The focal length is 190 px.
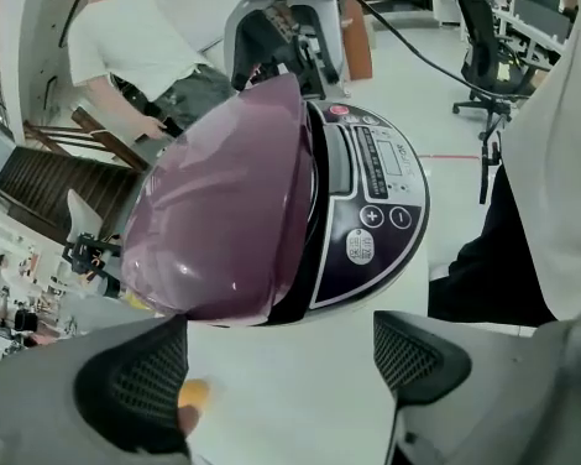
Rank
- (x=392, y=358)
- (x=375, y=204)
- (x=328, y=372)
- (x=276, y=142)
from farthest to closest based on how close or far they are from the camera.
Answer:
(x=328, y=372) > (x=375, y=204) > (x=276, y=142) > (x=392, y=358)

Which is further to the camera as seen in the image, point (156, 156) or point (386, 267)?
point (156, 156)

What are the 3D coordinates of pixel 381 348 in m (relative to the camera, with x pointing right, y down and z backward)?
(0.042, 0.053, -0.075)

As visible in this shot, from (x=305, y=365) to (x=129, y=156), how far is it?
10.106 feet

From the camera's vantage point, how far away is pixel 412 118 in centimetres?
130.2

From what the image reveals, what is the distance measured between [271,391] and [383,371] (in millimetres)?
292

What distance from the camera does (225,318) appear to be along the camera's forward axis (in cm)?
7.7

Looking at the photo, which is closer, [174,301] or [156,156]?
[174,301]

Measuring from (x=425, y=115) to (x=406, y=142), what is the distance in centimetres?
181.8

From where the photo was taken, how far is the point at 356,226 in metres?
0.114

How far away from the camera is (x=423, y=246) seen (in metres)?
0.281

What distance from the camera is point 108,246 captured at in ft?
2.491

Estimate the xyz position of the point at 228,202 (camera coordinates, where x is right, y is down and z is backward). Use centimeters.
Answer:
(-2.9, -1.4, -8.2)

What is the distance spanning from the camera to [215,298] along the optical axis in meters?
0.074

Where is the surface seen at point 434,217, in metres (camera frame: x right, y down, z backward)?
(0.882, -0.087, -0.993)

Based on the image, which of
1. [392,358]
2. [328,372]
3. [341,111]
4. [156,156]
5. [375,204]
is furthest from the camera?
[156,156]

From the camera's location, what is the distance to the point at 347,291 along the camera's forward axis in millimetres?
106

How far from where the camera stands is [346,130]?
149 mm

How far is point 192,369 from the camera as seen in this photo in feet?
1.050

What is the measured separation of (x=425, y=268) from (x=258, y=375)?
1.100 feet

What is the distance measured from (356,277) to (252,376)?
1.019ft

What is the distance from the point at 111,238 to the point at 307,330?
4.235ft
